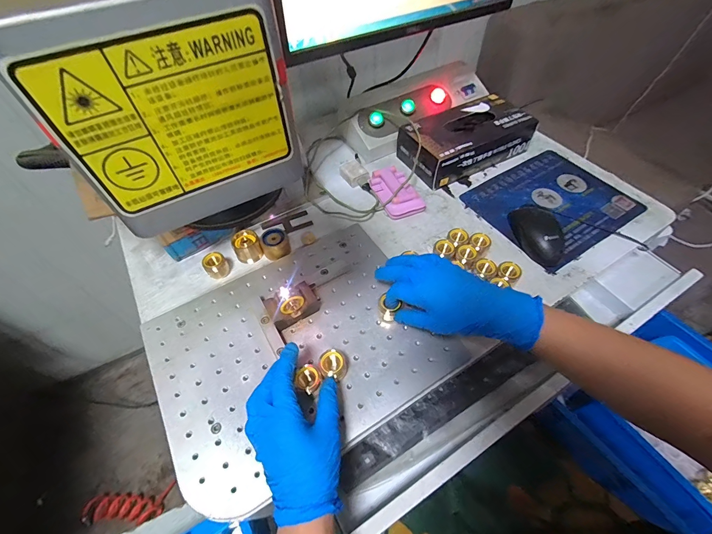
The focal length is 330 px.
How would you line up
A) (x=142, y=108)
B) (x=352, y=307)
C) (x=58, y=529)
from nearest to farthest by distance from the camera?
(x=142, y=108) → (x=352, y=307) → (x=58, y=529)

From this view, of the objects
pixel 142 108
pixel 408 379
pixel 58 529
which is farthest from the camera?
pixel 58 529

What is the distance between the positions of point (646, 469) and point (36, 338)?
4.728ft

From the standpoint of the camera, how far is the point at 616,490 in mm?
510

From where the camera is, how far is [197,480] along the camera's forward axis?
1.087 feet

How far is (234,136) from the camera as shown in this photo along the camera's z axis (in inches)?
6.22

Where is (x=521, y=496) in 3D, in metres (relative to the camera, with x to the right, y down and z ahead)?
(0.217, 0.300, 0.433)

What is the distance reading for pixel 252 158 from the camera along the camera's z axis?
0.170m

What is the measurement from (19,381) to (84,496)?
381mm

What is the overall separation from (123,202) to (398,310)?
319 mm

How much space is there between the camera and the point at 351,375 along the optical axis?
39.4 centimetres

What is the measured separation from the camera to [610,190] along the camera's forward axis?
576mm

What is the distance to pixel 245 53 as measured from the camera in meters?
0.135

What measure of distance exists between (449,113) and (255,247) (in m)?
0.418

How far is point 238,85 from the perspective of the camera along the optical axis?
143 mm

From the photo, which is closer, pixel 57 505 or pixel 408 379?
pixel 408 379

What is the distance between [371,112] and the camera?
0.622 meters

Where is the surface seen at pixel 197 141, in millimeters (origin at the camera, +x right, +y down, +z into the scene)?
(-72, -57, 150)

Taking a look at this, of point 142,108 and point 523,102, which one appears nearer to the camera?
point 142,108

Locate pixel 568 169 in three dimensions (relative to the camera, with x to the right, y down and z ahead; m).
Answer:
(0.393, -0.181, 0.613)

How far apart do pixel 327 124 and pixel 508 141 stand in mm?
352

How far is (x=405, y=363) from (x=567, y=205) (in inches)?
15.68

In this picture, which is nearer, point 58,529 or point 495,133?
point 495,133
